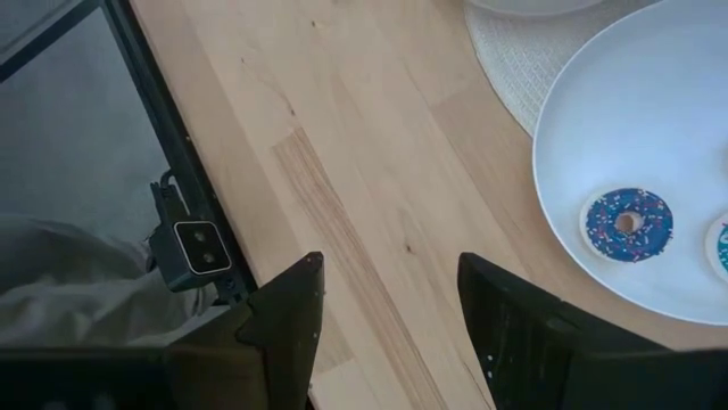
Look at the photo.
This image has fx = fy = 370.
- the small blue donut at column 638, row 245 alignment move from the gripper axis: 6.1 inches to the right, 1.8 inches down
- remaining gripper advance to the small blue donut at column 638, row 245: 4.0 inches
